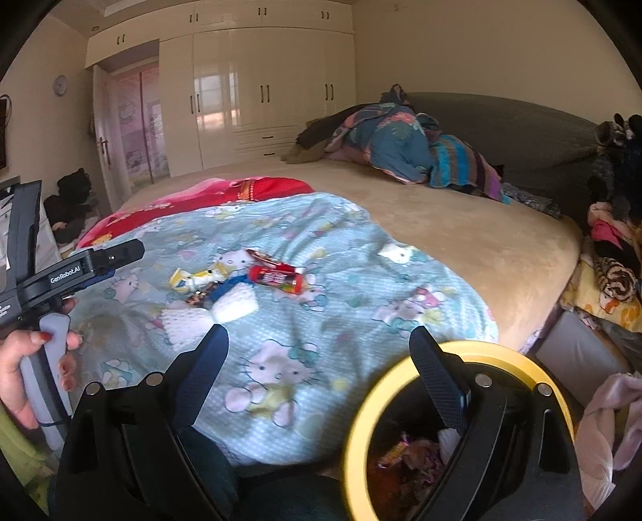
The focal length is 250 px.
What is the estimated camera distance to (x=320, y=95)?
251.8 centimetres

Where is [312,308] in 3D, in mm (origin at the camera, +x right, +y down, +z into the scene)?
(-10, 67, 356)

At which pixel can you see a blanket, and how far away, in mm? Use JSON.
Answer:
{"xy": [361, 305], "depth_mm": 341}

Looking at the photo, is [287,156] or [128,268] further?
[287,156]

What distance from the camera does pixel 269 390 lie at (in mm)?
242

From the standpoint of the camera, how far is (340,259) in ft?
1.44

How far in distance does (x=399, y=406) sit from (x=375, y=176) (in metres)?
1.16

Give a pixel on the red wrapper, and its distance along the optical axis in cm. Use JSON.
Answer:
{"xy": [276, 277], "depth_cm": 39.9}

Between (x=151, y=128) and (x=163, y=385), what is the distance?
3.81 meters

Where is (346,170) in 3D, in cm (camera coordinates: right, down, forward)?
(15.2, -50.9, 128.7)

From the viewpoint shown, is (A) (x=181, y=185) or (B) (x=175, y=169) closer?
(A) (x=181, y=185)

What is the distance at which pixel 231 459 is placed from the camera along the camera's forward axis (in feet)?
0.60

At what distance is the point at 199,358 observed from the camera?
3.29 inches

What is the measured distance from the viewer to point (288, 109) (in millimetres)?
2484

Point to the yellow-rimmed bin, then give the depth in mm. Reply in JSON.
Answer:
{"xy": [376, 408], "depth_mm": 195}

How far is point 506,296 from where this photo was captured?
0.38 m

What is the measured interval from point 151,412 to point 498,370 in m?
0.34

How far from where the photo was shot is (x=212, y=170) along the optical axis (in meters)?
1.58

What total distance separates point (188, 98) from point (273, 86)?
0.98m

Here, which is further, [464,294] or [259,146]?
[259,146]
